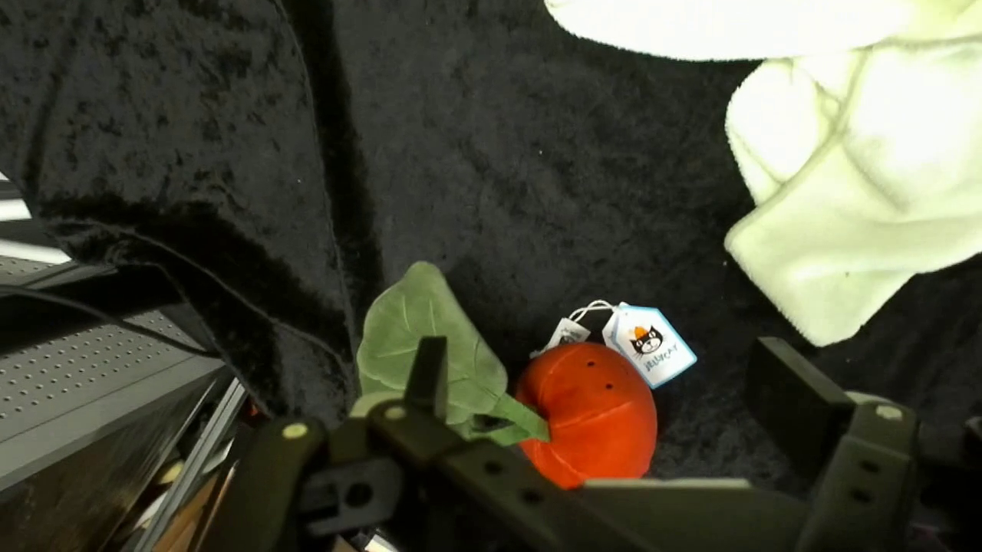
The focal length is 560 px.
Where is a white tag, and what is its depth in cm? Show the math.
Position in the image: (650, 346)
Endpoints: (612, 307), (679, 374)
Apparent size = sqrt((679 - 612)**2 + (374 - 307)**2) = 95 px
Actual size ~ 5.6 cm
Depth = focal length * actual size / apparent size = 560 * 5.6 / 95 = 33.0 cm
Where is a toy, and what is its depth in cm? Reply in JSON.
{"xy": [607, 414], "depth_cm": 27.9}
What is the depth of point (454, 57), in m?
0.331
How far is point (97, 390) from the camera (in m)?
1.041
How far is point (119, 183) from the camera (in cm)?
40.4
